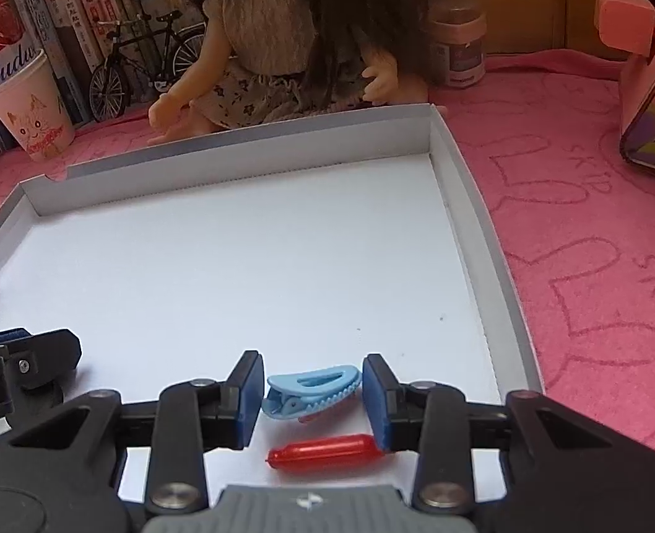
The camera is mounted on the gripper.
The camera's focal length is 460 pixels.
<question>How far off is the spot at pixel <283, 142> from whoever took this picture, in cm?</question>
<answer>27.3</answer>
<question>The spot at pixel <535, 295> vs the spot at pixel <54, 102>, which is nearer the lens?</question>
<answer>spot at pixel <535, 295></answer>
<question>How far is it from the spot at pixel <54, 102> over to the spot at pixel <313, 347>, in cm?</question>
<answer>36.7</answer>
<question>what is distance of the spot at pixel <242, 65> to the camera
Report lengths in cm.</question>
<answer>32.9</answer>
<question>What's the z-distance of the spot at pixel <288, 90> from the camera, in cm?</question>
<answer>32.5</answer>
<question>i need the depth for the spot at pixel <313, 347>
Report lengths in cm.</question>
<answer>19.3</answer>
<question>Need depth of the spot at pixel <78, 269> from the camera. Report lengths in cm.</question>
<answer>25.4</answer>
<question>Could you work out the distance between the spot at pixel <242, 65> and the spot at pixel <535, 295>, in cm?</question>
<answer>26.8</answer>
